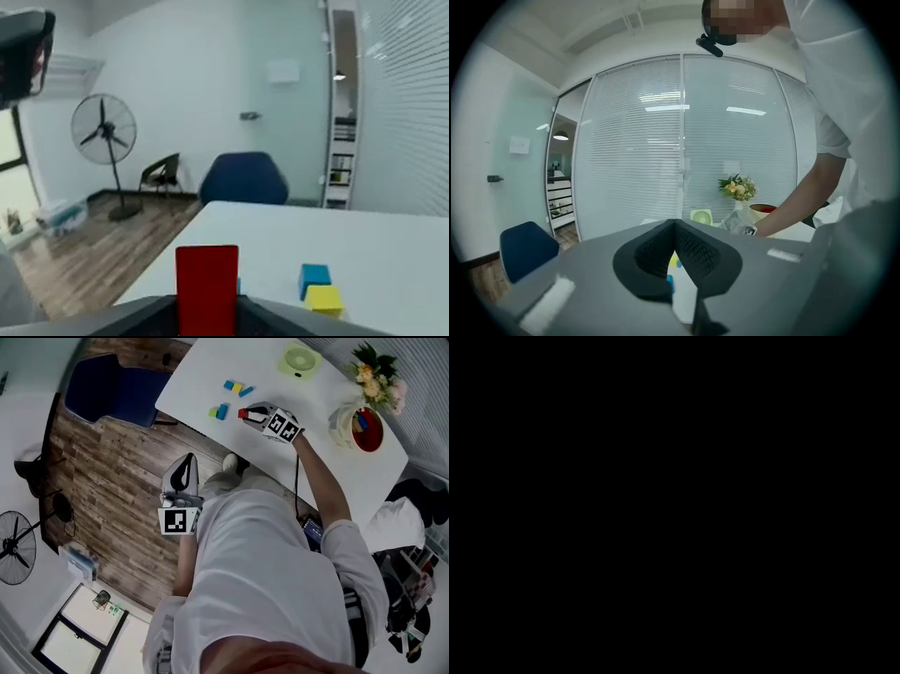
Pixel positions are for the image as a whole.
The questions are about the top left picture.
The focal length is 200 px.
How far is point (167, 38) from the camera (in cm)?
185.5
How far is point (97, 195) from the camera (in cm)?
319.7
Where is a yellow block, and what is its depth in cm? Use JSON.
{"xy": [321, 299], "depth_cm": 16.3}
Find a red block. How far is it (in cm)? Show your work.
Position in the image: (209, 292)
Edges: (177, 296), (237, 296)
Apparent size = 237 - 177 = 60 px
Real size ≈ 3.1 cm
Depth = focal length · real size / apparent size = 200 · 3.1 / 60 = 10.3 cm
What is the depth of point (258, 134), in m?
1.888
